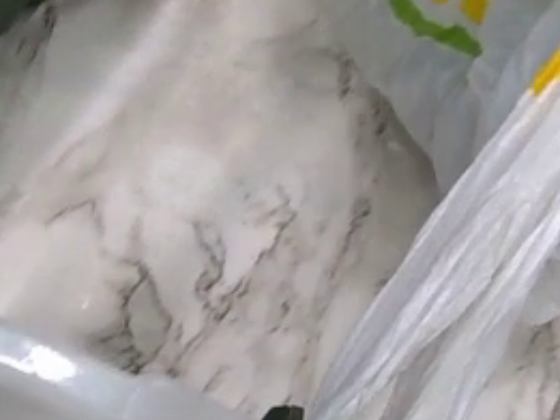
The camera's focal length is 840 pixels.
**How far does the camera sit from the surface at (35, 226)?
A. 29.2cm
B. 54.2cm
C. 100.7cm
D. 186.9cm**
A.

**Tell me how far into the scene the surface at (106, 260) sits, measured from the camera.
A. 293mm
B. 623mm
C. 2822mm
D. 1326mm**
A.

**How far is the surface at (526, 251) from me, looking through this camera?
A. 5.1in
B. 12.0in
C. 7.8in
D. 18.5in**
A.

